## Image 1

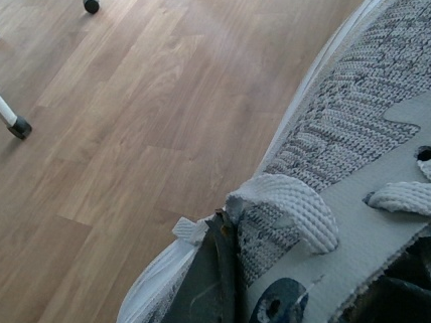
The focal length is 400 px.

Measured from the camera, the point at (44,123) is 1.05m away.
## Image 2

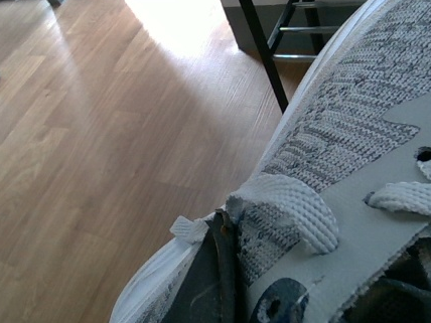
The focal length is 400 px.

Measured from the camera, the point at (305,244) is 0.08m away.
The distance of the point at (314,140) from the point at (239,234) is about 0.03m.
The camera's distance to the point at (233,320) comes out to 0.07m.
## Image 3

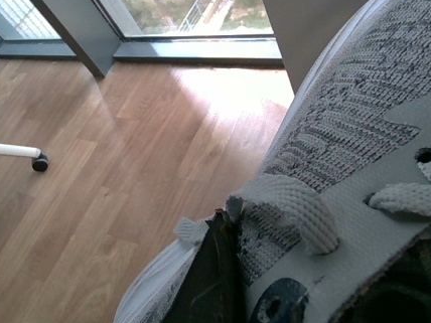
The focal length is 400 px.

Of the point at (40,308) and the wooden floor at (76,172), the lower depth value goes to the point at (40,308).
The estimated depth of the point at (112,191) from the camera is 1.11m.
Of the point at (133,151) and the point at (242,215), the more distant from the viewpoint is the point at (133,151).
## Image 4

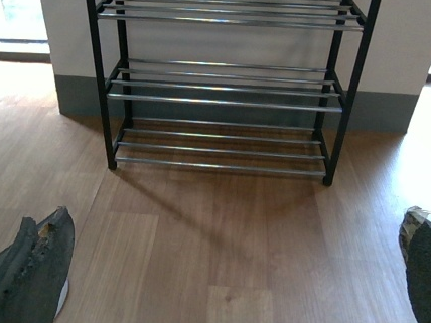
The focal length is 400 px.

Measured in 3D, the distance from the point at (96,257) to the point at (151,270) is 0.10m.
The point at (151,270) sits 0.70m from the camera.
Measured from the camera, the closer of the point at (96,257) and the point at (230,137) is the point at (96,257).
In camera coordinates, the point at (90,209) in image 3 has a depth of 1.10m.
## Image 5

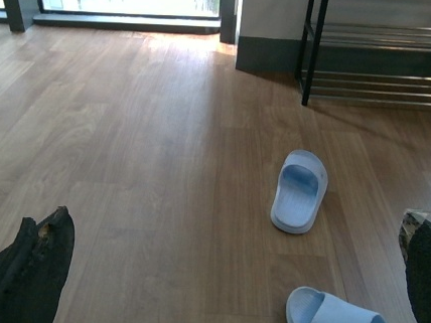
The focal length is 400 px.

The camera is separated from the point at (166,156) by 0.97m.
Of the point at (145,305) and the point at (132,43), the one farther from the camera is the point at (132,43).
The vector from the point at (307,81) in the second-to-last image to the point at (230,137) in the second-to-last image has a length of 0.27m.
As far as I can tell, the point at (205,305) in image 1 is 0.07m from the camera.
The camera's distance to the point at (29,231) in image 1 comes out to 0.84m.
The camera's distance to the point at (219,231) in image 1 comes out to 0.09m.
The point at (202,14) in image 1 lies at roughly 1.02m from the camera.
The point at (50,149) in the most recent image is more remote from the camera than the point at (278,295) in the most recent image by 0.30m.
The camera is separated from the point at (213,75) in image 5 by 1.37m.
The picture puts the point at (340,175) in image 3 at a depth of 0.09m.
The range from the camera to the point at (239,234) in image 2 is 0.09m.
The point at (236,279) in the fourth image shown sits 0.70m from the camera.
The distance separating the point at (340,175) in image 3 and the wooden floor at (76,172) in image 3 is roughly 1.21m.
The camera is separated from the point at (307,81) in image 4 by 1.09m.
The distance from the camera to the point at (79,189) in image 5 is 0.86m.
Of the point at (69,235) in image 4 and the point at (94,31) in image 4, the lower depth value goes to the point at (69,235) in image 4.
